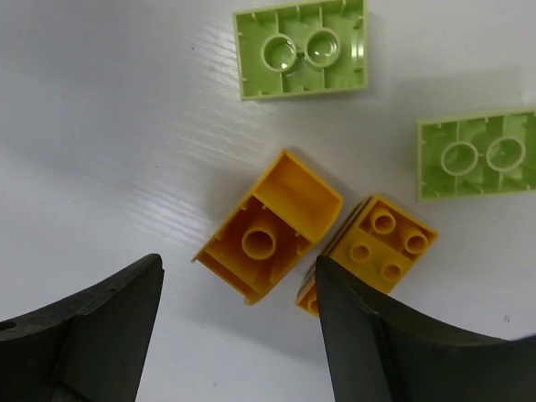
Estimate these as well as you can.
The lateral shift required before the jaws line up with the lime green lego at x=301, y=49 is 2.4 cm right.
Along the tool axis, the lime green lego at x=301, y=49 sits beyond the tool tip by 5.1 cm.
